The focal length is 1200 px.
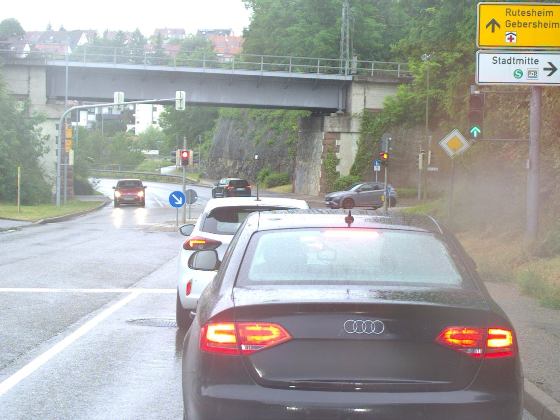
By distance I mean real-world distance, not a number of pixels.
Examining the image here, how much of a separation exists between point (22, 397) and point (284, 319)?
12.4ft

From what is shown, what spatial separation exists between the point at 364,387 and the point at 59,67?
73.9 metres

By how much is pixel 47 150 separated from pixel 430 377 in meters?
63.4

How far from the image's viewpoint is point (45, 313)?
14.6 meters

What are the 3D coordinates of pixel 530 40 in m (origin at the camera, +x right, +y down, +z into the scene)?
(4.41, -2.97, 21.05)

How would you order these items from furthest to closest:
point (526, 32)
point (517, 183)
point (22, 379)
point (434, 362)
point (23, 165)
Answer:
point (23, 165) → point (517, 183) → point (526, 32) → point (22, 379) → point (434, 362)

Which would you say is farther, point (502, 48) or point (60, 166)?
point (60, 166)

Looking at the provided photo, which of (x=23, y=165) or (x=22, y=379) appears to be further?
(x=23, y=165)

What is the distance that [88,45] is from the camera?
76.4 m

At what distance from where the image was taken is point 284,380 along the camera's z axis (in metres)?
5.54

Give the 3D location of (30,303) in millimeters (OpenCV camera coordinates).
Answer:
(-3252, 1215, 15685)

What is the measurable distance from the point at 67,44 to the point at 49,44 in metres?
1.13

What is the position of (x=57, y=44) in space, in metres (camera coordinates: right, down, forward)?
(-14.11, -10.40, 76.16)

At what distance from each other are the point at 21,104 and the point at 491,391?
212 feet

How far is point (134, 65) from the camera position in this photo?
253 feet

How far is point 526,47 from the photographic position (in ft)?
69.2

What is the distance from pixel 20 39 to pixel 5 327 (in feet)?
214

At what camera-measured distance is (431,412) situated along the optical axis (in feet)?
18.0

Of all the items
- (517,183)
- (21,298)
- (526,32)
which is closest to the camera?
(21,298)

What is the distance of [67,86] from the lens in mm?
77692

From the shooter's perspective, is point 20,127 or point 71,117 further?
point 71,117

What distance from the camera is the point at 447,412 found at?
5.57 meters

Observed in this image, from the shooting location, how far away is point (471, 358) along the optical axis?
5.54 metres
